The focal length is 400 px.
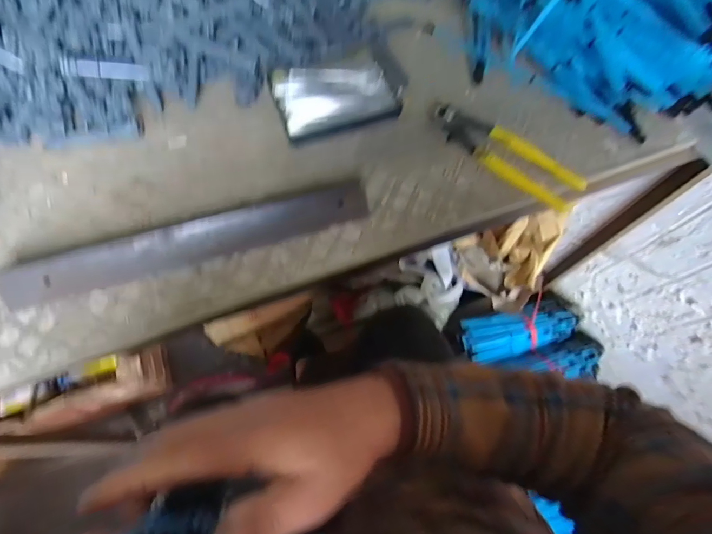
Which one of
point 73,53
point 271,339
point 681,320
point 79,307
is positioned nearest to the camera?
point 79,307

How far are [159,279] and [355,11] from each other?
37.9 centimetres

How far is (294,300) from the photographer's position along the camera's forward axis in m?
1.01

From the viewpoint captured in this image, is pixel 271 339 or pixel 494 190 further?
pixel 271 339

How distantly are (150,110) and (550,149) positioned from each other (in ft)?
1.41

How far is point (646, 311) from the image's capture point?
30.77 inches

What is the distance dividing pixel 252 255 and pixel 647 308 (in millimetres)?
789

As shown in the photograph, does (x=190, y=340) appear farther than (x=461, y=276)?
Yes

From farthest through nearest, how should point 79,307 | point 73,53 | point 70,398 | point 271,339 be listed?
point 271,339 → point 70,398 → point 73,53 → point 79,307

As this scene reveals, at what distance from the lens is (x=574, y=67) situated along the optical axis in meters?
0.42

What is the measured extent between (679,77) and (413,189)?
0.27 m

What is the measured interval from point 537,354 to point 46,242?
93.2 cm

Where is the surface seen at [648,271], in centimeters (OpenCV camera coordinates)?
(55.5, 0.8, 75.3)

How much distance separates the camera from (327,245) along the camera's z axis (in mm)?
369

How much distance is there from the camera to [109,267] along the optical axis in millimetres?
343

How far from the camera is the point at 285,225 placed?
1.197 feet

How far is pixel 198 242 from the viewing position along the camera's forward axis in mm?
347

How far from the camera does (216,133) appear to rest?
1.369 feet

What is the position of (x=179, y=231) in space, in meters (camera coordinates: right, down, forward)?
(-0.152, -0.031, 0.343)

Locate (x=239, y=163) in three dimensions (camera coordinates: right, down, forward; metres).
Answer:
(-0.118, -0.106, 0.405)

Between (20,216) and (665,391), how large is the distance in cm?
108.3

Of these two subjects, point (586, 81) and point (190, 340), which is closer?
point (586, 81)

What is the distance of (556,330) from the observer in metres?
0.94
